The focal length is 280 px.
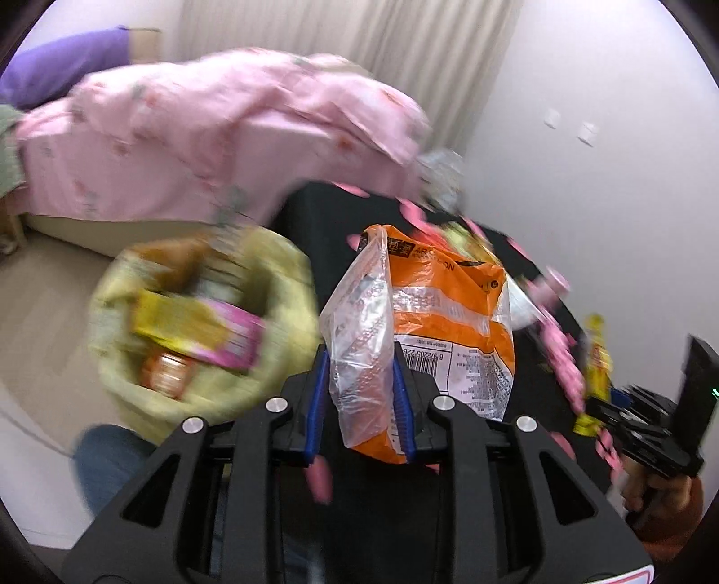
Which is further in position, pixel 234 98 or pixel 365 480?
pixel 234 98

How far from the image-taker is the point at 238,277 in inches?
11.01

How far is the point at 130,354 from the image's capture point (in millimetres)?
188

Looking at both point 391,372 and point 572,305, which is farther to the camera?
point 572,305

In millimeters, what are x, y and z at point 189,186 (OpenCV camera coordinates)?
(-403, -244, 549)

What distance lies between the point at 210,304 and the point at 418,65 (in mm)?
2298

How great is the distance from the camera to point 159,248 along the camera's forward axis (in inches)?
9.45

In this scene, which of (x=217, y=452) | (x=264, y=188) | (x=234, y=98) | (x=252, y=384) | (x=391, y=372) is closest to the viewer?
(x=217, y=452)

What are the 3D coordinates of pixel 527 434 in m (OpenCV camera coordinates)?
(0.048, 0.041, 0.058)

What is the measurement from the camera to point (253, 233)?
0.941 ft

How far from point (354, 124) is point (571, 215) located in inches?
37.50

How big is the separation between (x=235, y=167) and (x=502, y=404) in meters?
0.619

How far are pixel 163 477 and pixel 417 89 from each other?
7.897ft

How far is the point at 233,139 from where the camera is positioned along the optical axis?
47.8 centimetres

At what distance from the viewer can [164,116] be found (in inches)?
14.02

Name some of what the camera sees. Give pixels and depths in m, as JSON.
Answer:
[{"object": "blurred trash bag", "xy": [202, 324], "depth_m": 0.235}, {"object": "orange packet", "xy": [454, 333], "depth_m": 0.156}]

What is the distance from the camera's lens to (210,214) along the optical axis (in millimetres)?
602

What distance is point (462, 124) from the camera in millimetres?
1908
